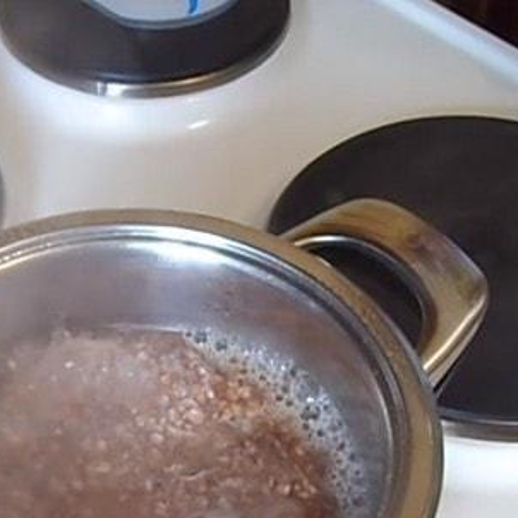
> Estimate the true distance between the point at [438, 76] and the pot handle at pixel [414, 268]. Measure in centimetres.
about 19.6 centimetres
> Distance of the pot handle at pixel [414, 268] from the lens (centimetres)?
about 82.1 centimetres
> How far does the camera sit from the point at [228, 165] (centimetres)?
about 95.6 centimetres
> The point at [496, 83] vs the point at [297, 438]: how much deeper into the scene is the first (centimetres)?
about 16.1 centimetres
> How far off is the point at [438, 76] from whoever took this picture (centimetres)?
about 99.0 centimetres
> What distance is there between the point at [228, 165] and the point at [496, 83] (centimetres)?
about 12.7 centimetres
